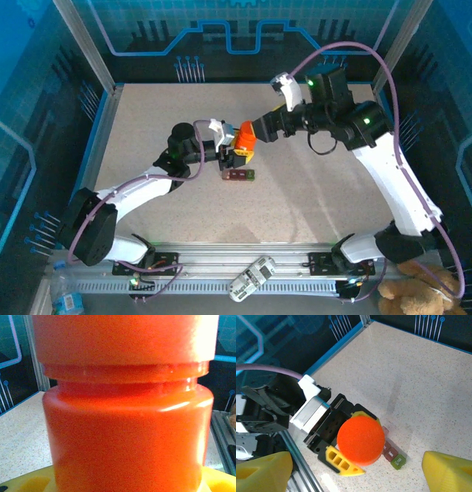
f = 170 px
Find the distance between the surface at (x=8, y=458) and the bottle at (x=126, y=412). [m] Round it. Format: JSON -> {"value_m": 0.50}
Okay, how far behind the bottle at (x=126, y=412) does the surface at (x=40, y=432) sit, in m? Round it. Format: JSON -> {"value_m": 0.49}
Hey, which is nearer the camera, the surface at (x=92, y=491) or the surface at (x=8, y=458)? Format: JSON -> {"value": "surface at (x=92, y=491)"}
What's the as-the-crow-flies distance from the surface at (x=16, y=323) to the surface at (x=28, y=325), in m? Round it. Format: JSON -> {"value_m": 0.05}
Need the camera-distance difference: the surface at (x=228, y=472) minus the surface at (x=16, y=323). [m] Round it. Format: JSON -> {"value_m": -0.23}
